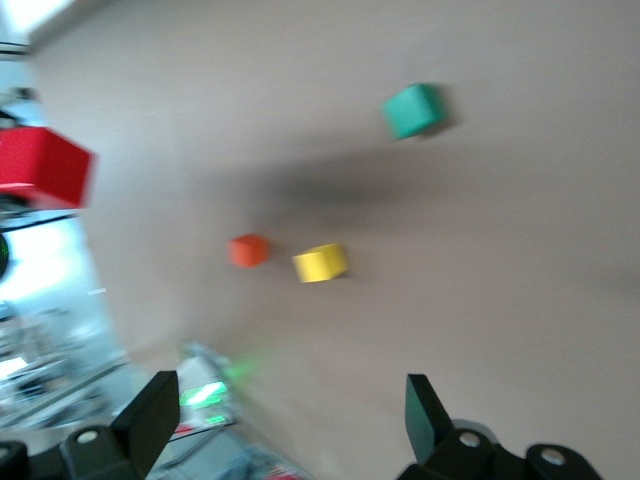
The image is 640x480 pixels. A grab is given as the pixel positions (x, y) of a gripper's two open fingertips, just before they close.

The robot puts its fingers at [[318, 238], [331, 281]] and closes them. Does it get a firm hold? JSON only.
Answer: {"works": true}

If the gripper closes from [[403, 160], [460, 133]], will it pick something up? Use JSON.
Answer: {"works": false, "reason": "misses"}

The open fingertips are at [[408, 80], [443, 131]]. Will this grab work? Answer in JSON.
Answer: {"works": true}

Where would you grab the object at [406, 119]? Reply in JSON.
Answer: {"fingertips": [[395, 84], [431, 143]]}

